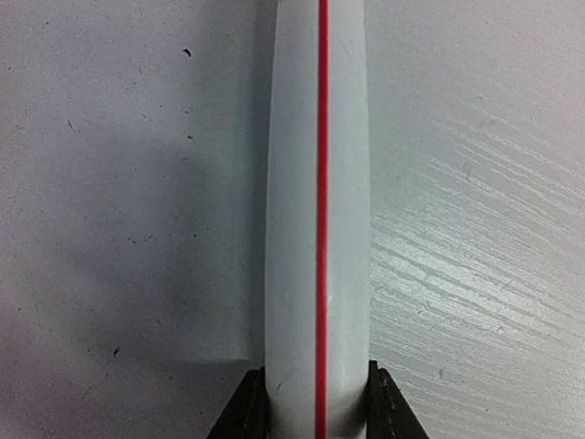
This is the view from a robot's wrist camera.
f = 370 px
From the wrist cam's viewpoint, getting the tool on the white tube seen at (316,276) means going up.
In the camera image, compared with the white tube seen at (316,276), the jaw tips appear lower.
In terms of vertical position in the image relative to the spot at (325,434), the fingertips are further up.
